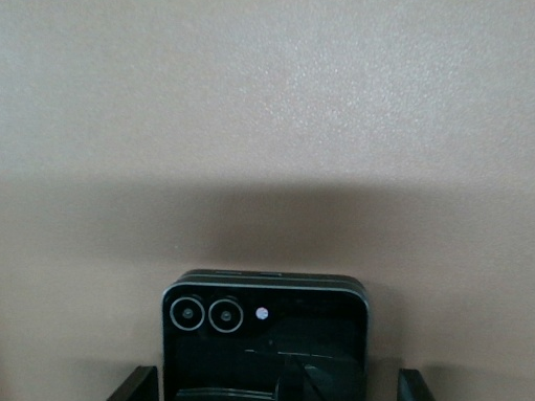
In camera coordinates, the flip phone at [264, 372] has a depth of 5.4 inches.
